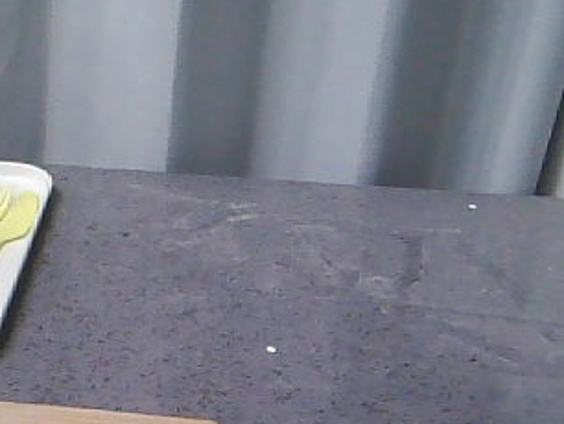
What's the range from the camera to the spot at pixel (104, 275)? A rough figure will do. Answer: 0.58 m.
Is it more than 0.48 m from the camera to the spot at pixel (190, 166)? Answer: Yes.
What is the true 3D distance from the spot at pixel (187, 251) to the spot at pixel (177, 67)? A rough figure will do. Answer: 0.17 m.
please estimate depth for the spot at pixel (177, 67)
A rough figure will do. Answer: 0.71 m.
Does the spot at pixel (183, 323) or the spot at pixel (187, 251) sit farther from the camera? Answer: The spot at pixel (187, 251).
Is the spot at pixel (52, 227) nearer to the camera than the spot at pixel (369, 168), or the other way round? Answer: The spot at pixel (52, 227).
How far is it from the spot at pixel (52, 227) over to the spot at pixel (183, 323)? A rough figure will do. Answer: 0.15 m.
